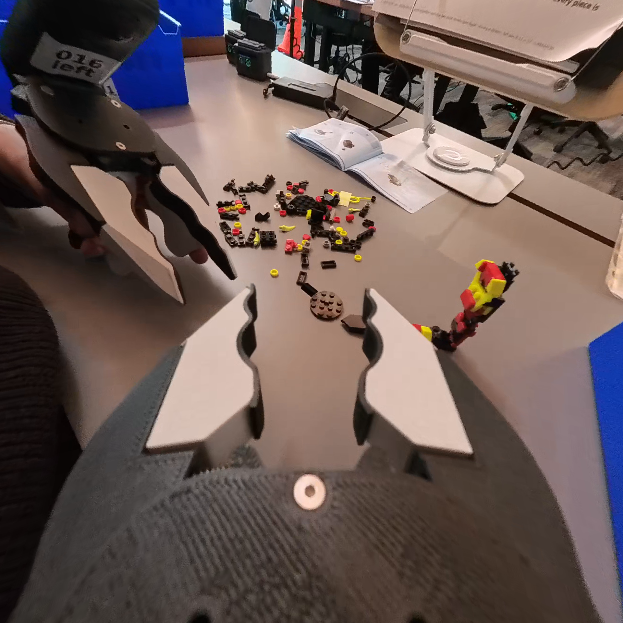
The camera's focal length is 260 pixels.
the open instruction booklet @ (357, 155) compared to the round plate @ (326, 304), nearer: round plate
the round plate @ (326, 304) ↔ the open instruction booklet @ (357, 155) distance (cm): 30
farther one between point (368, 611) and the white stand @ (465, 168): white stand @ (465, 168)
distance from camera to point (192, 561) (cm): 4
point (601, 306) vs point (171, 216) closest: point (171, 216)
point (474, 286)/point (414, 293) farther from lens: point (414, 293)
